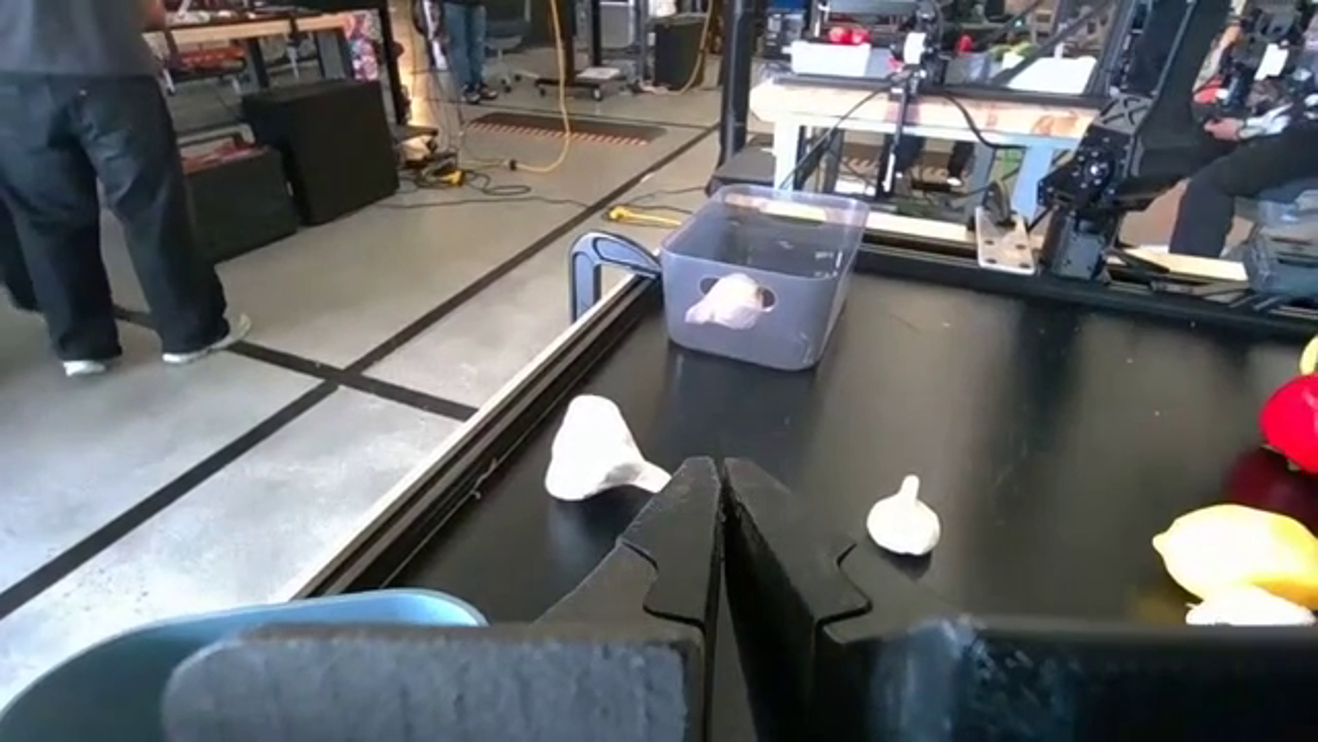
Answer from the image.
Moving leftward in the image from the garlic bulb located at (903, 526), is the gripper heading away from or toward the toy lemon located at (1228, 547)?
away from
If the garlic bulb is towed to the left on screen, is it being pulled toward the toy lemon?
no
